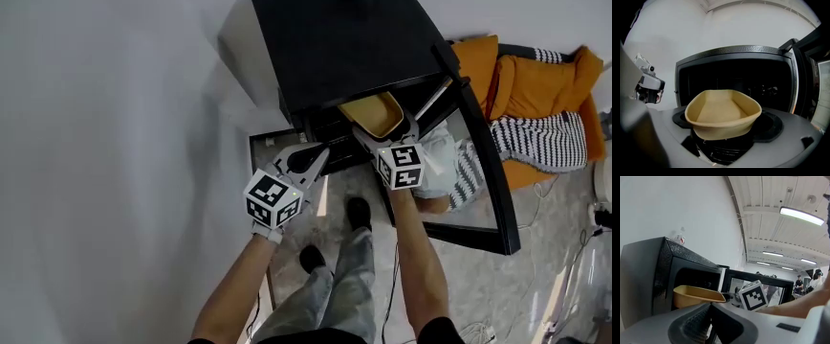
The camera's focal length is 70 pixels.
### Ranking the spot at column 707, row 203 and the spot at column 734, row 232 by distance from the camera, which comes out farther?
The spot at column 734, row 232.

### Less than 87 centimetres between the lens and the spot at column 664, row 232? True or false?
True.

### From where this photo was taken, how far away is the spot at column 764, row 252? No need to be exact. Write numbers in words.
Four hundred nineteen centimetres.

